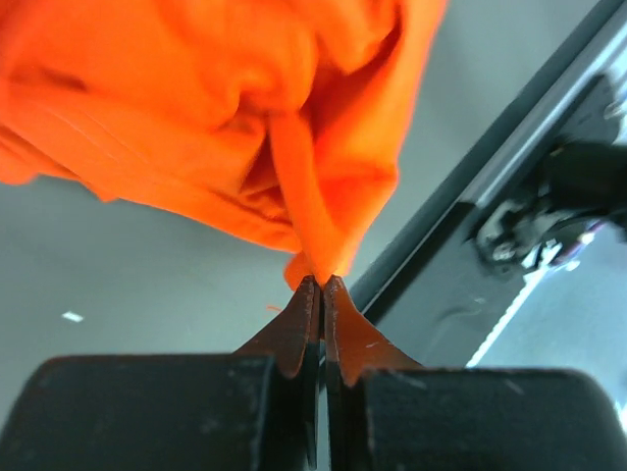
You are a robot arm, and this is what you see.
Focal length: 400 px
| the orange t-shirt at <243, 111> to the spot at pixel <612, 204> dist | 0.26 meters |
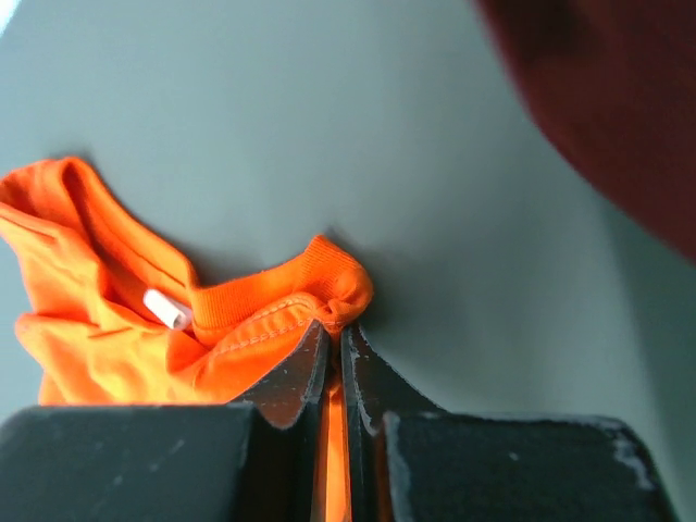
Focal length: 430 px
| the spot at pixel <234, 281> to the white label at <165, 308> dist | 0.04 meters |
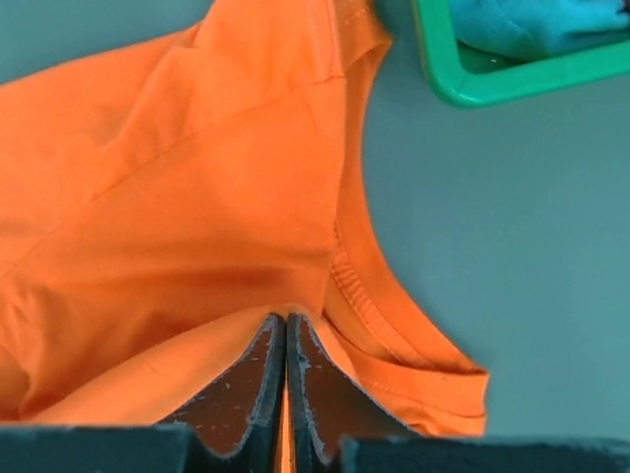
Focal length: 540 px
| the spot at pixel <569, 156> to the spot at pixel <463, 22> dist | 0.09 meters |
